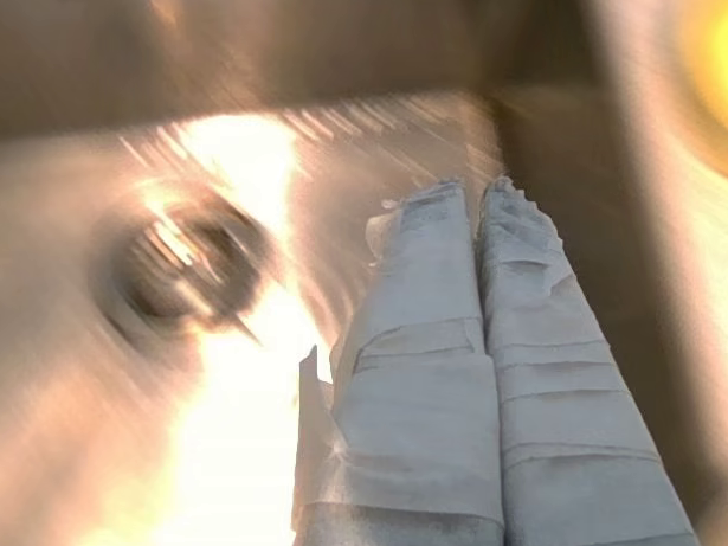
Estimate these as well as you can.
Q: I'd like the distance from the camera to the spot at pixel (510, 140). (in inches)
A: 20.9 in
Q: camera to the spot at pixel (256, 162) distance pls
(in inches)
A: 23.5 in
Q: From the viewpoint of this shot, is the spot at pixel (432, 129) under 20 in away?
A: Nope
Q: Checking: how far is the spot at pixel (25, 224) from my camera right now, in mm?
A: 577 mm
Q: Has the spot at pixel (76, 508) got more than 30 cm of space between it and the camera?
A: Yep
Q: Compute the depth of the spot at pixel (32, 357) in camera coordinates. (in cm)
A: 55.5 cm
